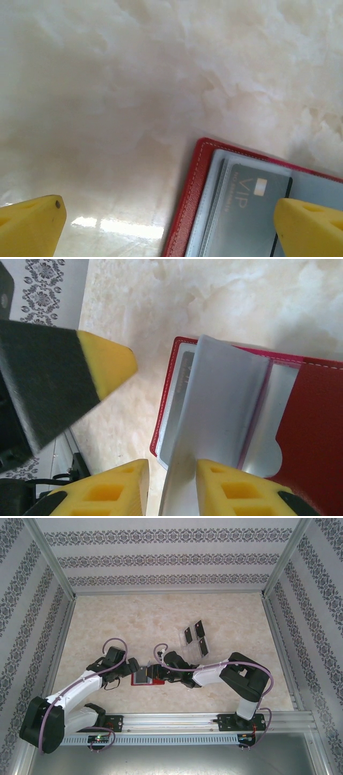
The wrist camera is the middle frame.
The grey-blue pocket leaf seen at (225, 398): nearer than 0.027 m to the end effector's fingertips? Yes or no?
No.
